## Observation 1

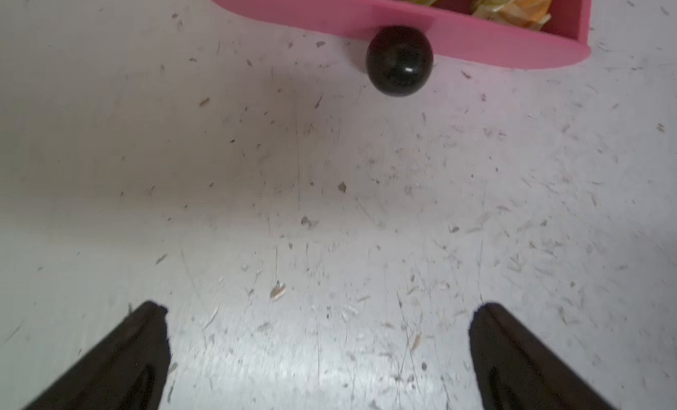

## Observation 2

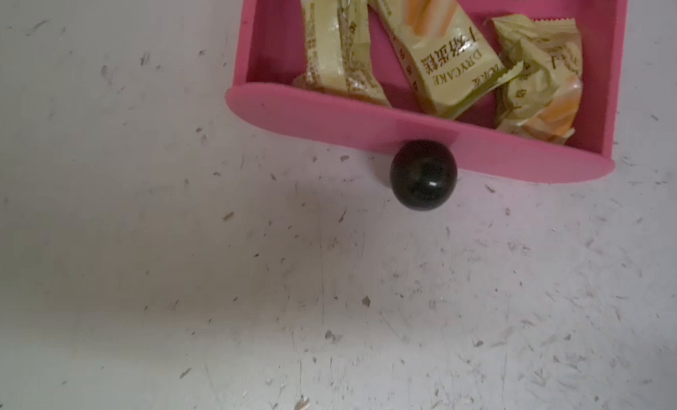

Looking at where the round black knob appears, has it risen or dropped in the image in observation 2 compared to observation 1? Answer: dropped
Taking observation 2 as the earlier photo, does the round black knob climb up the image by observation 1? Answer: yes
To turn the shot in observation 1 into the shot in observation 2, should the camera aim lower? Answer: no
